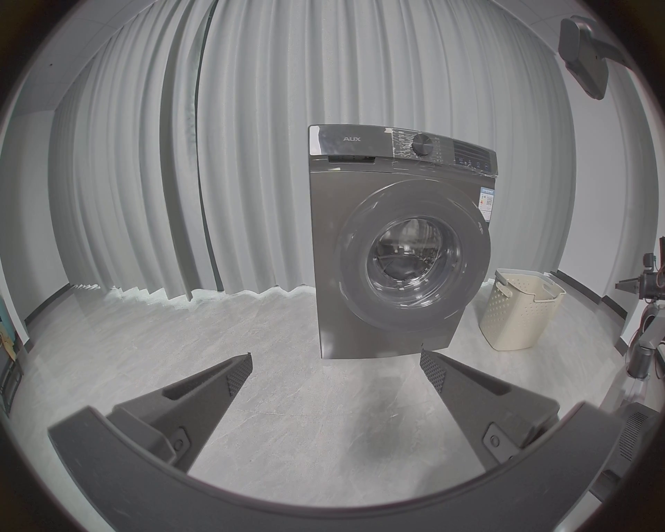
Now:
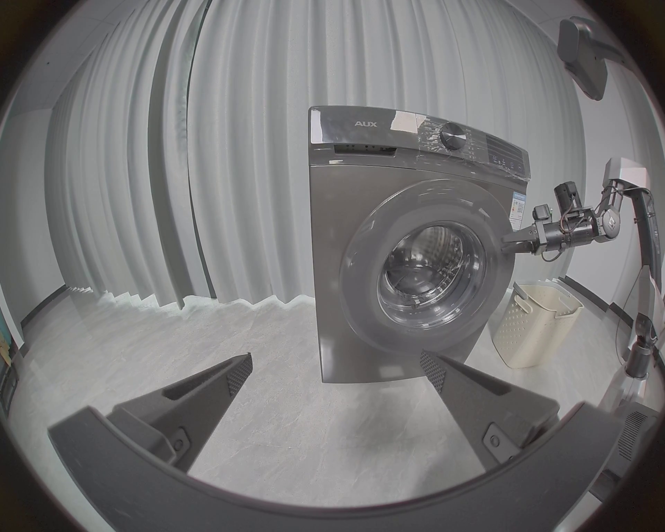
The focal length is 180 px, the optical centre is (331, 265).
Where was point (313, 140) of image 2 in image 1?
[312, 152]
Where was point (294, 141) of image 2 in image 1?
[294, 144]
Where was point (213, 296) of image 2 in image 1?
[220, 289]
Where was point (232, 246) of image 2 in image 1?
[239, 241]
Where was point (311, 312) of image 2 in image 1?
[312, 300]
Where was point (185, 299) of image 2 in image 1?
[193, 292]
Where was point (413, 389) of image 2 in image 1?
[403, 365]
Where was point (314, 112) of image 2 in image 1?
[312, 128]
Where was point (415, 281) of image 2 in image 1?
[401, 266]
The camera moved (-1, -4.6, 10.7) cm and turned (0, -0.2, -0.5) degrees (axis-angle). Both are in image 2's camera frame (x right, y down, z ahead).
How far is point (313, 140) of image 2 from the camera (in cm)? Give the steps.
Match in image 1: (312, 152)
Lens distortion: too large to triangulate
Depth ≈ 29.6 cm
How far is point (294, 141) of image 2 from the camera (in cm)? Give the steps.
Match in image 1: (294, 144)
Lens distortion: too large to triangulate
Depth ≈ 76.4 cm
